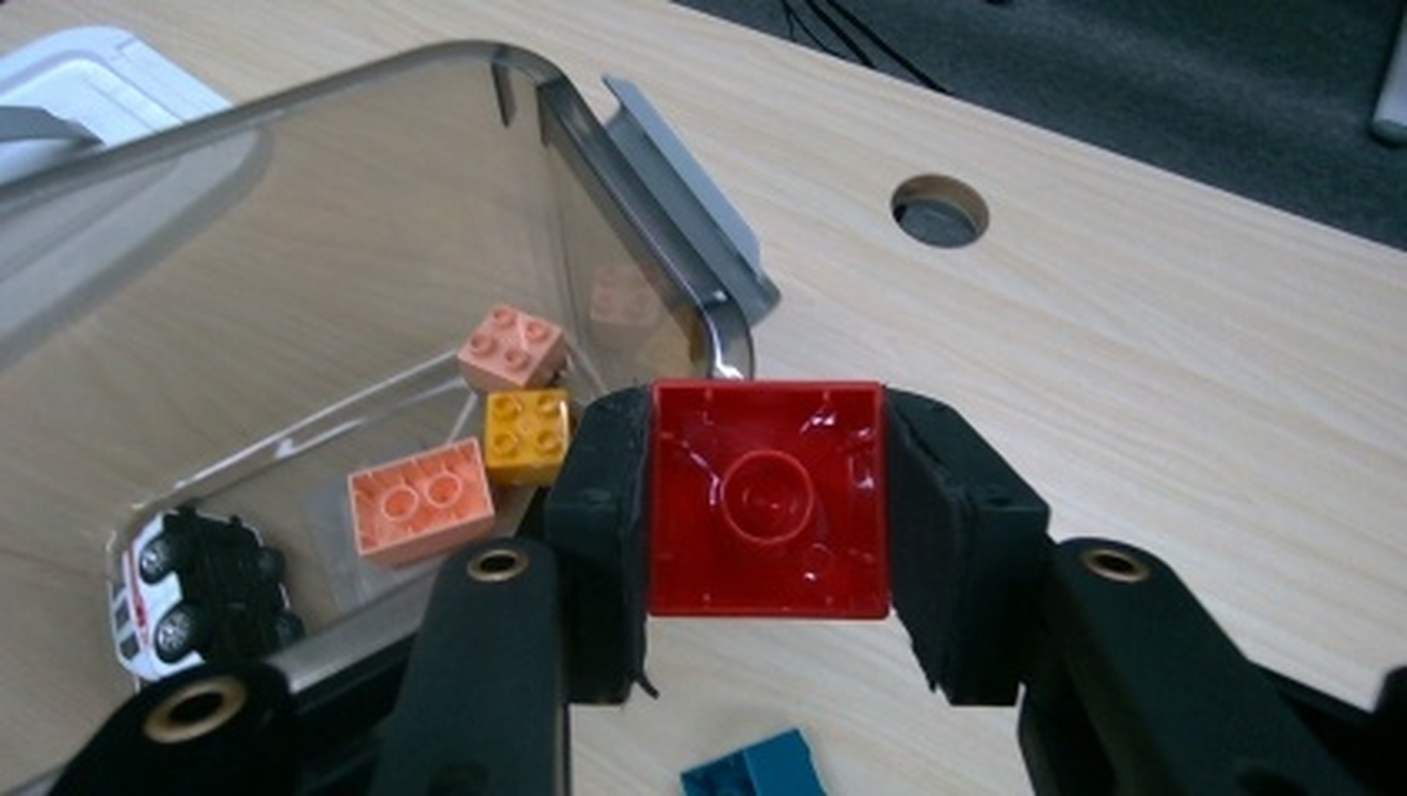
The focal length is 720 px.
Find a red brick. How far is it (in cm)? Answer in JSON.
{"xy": [768, 499], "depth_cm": 9.5}
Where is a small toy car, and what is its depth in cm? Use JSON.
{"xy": [190, 588], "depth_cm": 22.7}
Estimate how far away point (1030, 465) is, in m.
0.298
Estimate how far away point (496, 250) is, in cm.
28.6
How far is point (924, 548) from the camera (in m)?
0.081
